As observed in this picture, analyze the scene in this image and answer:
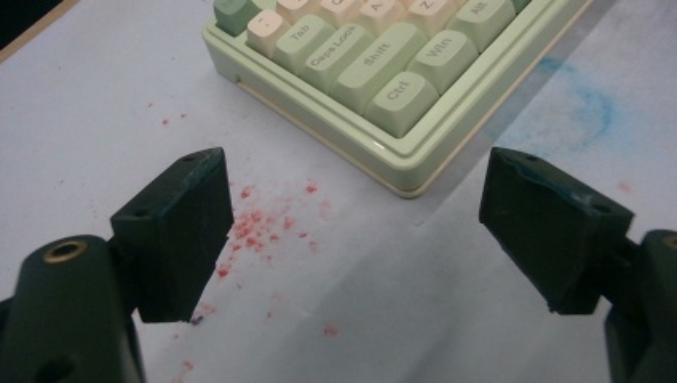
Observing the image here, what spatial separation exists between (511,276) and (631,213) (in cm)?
5.0

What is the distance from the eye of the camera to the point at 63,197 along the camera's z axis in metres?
0.195

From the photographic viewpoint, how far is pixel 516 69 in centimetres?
13.2

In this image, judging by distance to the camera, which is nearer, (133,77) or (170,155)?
(170,155)

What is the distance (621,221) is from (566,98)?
85mm

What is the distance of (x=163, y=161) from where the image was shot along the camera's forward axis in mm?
184

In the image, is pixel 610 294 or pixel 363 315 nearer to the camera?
pixel 610 294

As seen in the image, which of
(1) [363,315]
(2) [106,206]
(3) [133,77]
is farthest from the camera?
(3) [133,77]

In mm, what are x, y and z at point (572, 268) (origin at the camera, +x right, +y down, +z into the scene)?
(49, 16, 72)

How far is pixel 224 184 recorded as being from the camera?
0.326 feet

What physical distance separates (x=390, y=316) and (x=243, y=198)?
83 mm

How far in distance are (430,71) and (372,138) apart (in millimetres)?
31

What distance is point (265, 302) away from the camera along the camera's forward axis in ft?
0.431

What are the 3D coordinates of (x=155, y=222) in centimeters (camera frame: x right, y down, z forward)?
(-3.6, 0.6, 6.8)

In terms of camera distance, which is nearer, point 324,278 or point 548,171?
point 548,171

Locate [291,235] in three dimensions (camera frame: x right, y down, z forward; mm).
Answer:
(-19, 18, 141)

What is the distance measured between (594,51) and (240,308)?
17.4 centimetres

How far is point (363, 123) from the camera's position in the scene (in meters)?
0.128

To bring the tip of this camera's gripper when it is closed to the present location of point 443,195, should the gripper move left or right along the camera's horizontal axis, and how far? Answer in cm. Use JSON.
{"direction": "right", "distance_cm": 3.4}

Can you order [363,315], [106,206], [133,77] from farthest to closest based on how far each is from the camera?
[133,77] → [106,206] → [363,315]

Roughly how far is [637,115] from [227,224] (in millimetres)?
145

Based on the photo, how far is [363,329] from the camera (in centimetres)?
11.7

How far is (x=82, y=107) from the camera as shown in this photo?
23.4 centimetres

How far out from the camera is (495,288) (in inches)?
4.36

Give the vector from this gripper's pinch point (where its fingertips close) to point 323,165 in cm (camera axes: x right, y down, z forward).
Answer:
(-1.2, -0.7, 4.5)

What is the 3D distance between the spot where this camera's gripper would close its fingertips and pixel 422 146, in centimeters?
2.9

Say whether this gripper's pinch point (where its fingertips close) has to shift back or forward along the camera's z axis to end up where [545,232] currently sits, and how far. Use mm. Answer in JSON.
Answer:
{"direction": "back", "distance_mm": 29}
